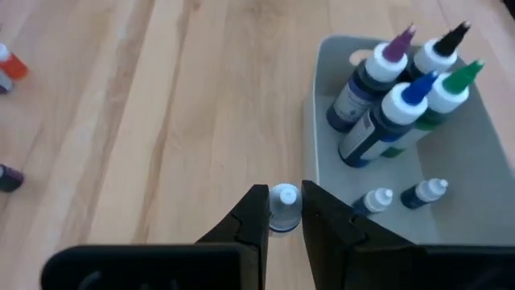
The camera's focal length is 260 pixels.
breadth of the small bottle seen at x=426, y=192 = 1.8 centimeters
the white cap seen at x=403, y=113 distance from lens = 18.0 centimeters
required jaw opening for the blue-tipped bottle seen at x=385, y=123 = 3.1 centimeters
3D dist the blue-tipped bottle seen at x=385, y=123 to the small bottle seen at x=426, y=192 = 7.9 centimeters
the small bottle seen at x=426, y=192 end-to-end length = 4.4 centimeters
